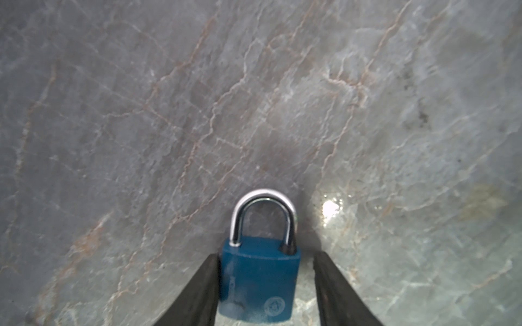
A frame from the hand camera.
Zoomed in at the bottom of this image and scrolling up, which of the steel shackle at x=260, y=195 or the blue padlock at x=260, y=262 comes into view first?

the blue padlock

Suppose the image is a map with north at the bottom. Is the steel shackle at x=260, y=195 north of the blue padlock at x=260, y=262?

no

